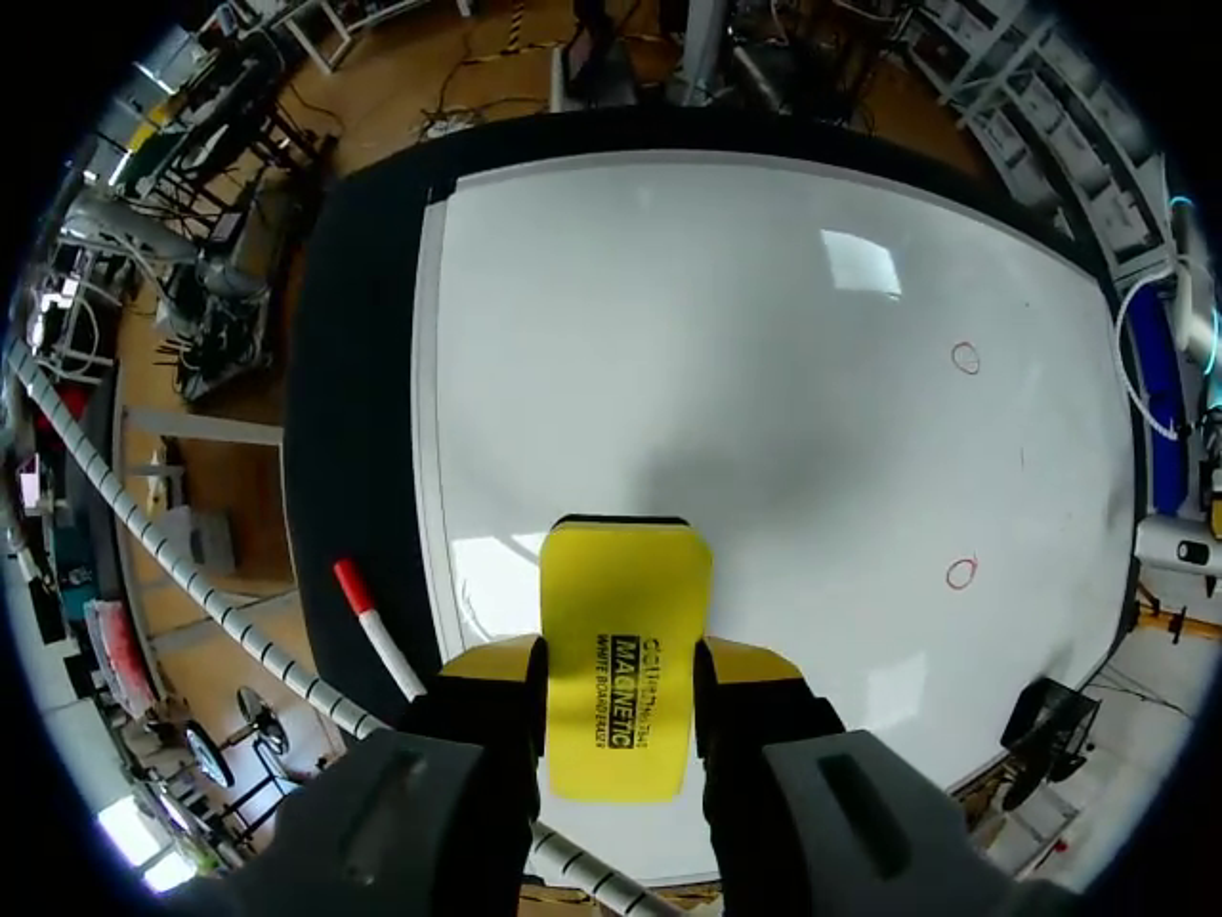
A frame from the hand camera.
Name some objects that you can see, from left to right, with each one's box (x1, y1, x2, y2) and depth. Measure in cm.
1. red and white marker: [332, 560, 426, 701]; 21.1 cm
2. white whiteboard: [412, 153, 1134, 883]; 21.2 cm

